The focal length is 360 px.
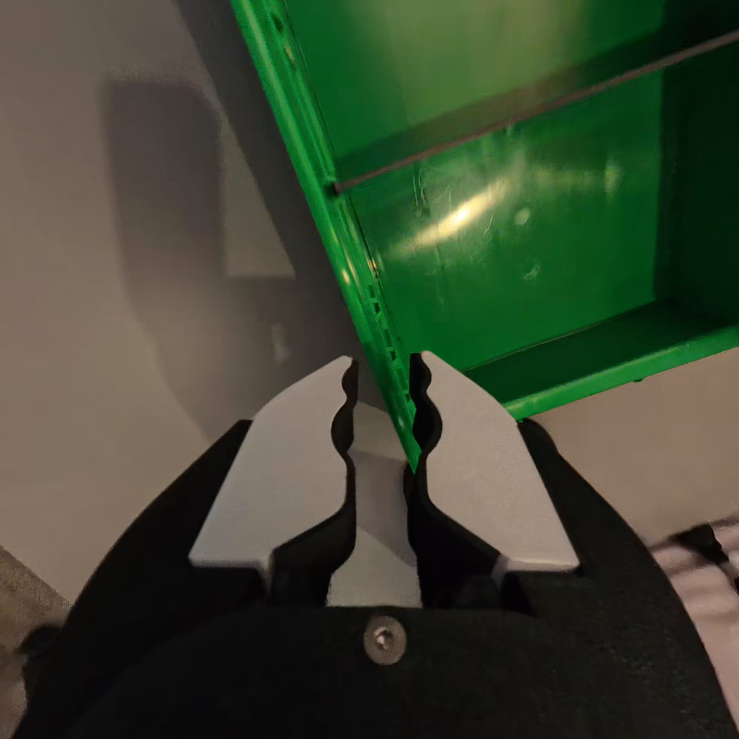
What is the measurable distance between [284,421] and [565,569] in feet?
0.226

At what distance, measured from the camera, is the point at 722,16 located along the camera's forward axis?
0.545ft

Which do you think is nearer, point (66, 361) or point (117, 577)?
point (117, 577)

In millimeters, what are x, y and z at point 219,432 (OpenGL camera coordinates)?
(-105, -46, -262)

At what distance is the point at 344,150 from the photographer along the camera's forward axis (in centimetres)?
19.6

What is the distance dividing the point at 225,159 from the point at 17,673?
2.259 m

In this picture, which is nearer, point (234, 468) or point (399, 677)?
point (399, 677)

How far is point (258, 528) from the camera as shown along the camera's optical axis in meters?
0.068

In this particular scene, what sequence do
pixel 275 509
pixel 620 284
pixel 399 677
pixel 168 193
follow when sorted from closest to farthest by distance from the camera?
pixel 399 677
pixel 275 509
pixel 168 193
pixel 620 284

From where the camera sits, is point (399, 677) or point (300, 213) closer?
point (399, 677)

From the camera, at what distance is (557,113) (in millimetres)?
195

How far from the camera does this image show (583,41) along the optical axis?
0.183 meters

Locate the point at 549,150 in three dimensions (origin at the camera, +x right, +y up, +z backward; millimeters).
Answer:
(101, 121, -202)

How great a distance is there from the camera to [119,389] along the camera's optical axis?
245mm

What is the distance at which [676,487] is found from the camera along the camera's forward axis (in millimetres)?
313

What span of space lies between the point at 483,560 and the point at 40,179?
10.30 inches

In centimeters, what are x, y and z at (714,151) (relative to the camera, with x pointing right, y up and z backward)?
(18.1, 11.3, -18.6)

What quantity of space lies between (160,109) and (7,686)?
236.2 centimetres

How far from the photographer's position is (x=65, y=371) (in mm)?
238

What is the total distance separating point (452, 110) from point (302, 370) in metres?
0.170

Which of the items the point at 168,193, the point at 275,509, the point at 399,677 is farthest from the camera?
the point at 168,193

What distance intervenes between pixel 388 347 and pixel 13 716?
100.53 inches

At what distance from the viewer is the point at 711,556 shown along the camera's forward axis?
32.2 centimetres
